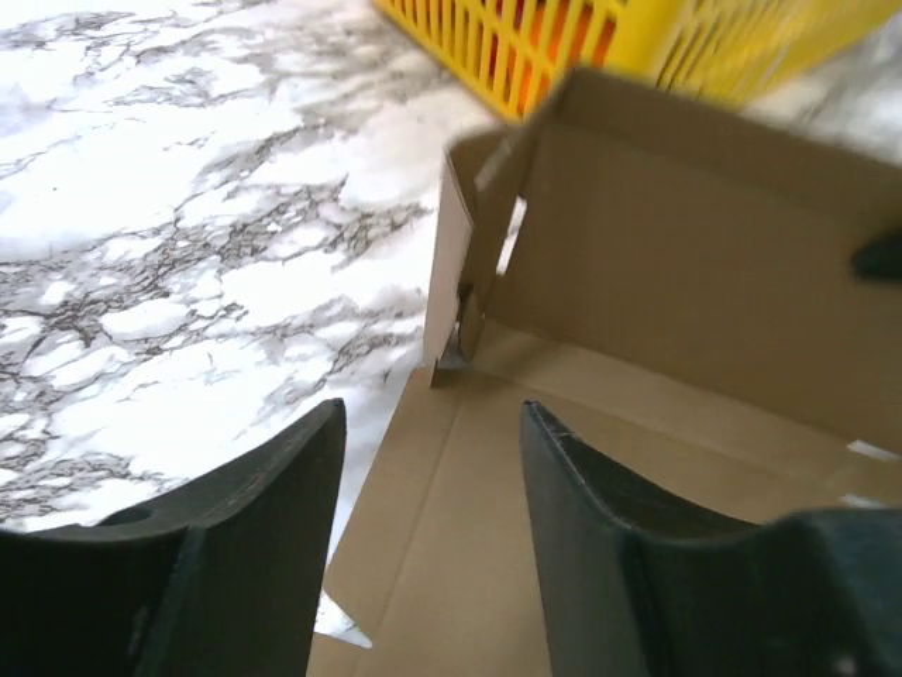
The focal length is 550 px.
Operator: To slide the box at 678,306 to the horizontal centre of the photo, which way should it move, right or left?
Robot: left
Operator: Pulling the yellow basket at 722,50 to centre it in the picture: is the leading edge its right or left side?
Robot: left
